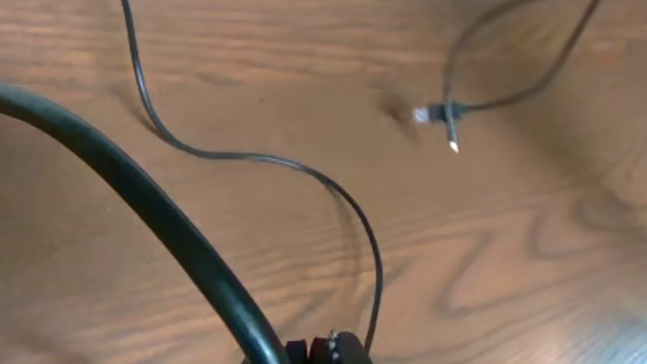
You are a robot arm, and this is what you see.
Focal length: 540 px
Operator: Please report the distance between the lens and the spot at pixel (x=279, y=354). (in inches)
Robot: 2.9 inches
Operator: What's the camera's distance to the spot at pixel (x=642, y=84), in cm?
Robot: 78.0 centimetres
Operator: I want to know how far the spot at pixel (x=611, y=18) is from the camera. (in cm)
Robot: 81.5 centimetres
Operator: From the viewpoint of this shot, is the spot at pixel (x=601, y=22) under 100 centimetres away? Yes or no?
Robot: yes
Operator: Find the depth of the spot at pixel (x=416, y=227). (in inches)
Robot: 18.4 inches
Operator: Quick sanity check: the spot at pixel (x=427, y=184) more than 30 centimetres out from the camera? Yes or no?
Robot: yes
